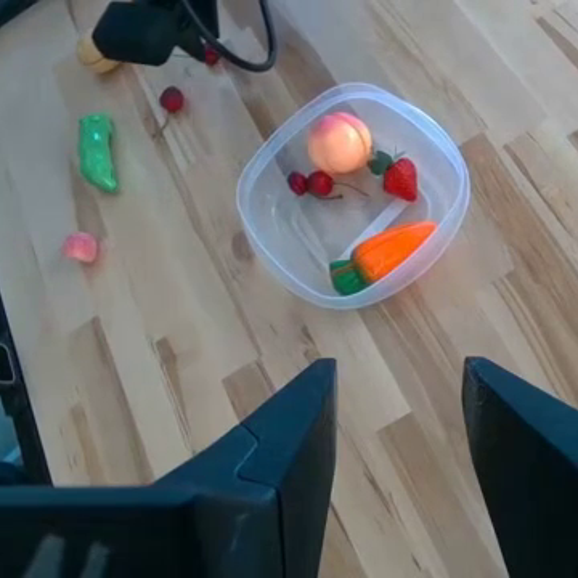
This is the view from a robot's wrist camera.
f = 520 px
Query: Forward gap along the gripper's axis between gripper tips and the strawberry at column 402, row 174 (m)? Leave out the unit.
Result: 0.337
